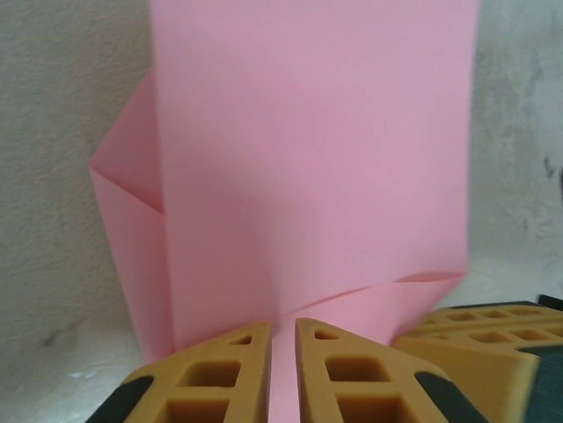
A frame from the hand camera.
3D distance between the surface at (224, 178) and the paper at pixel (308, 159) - 4 cm
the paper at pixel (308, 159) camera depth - 13 cm
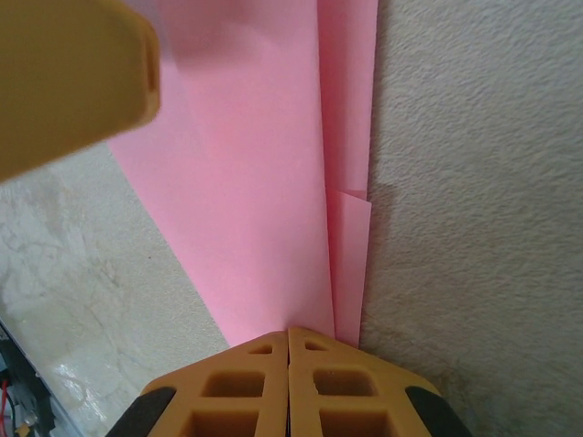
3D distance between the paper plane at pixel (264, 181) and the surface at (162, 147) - 4 cm
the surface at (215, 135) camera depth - 9 cm
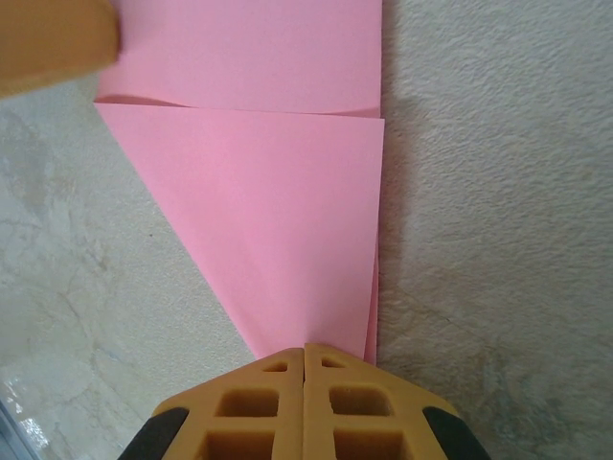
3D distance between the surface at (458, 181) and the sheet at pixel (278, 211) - 4 cm
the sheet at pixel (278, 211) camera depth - 9 cm
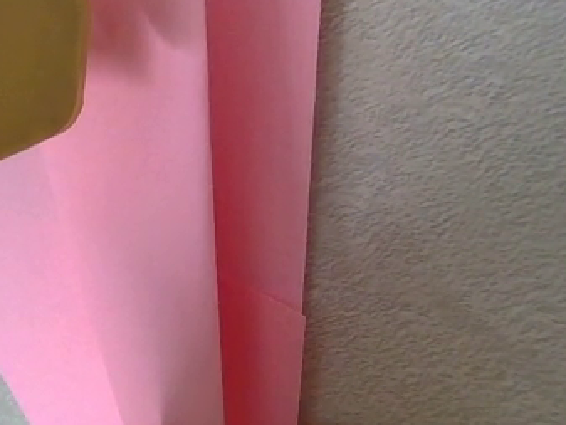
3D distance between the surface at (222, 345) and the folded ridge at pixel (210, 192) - 2 cm
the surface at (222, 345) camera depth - 9 cm
